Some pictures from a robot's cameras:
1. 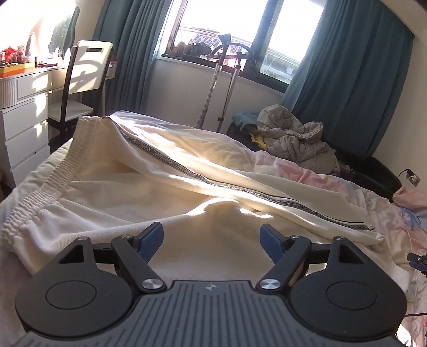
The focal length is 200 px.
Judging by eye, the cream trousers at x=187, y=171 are 15.9 in from the camera.
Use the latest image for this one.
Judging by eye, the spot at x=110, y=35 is 51.8 in from the camera.
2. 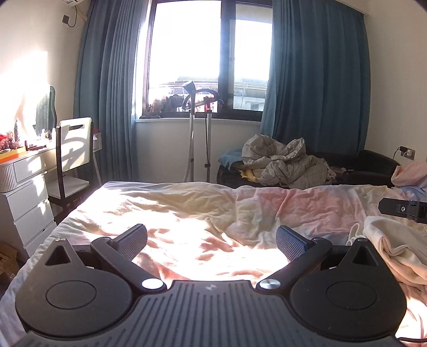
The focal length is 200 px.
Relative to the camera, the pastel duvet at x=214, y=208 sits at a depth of 24.1 in.
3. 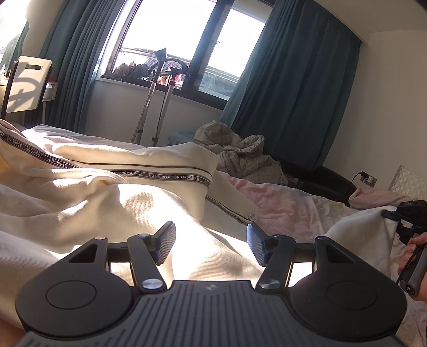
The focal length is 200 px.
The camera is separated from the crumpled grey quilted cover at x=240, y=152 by 51.3 in.
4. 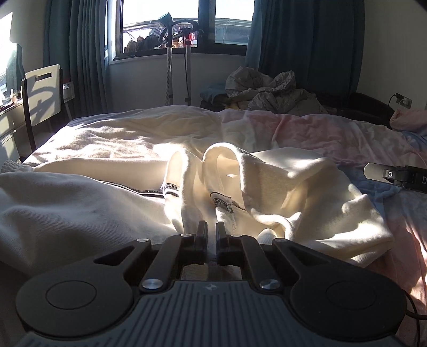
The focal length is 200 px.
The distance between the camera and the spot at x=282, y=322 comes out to 1.7 in.
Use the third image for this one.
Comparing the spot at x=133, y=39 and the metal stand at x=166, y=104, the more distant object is the spot at x=133, y=39.
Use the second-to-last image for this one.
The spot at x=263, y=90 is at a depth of 61.3 in.
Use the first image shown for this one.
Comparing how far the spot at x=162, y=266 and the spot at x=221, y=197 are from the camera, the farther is the spot at x=221, y=197.
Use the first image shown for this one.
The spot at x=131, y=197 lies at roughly 12.7 in from the camera.
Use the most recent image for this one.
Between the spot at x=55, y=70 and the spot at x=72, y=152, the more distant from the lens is the spot at x=55, y=70.
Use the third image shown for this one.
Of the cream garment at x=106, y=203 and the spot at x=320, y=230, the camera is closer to the cream garment at x=106, y=203.
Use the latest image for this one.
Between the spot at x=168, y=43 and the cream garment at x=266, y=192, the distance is 51.4 in.
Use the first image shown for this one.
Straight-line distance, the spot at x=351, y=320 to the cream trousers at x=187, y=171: 15.1 in.
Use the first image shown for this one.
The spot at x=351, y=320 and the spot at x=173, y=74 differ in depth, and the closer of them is the spot at x=351, y=320.
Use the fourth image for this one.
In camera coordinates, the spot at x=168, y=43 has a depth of 43.0 in.
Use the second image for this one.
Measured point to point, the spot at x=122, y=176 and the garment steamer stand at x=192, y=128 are 35.6 in apart.
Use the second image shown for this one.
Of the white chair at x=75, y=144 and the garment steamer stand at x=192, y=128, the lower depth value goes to the white chair.
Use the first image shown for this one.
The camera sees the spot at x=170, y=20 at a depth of 53.5 in.
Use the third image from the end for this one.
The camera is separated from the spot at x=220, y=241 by 18.6 in.
